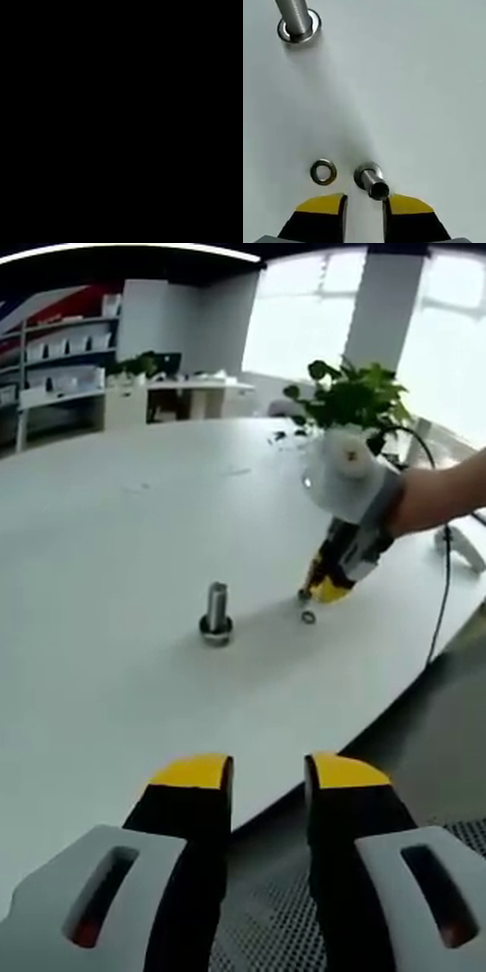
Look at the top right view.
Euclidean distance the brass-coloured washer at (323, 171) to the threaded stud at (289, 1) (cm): 11.6
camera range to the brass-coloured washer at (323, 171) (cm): 13.2
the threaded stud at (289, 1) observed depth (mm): 102
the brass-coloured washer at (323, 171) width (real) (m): 0.019
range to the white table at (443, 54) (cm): 15.7
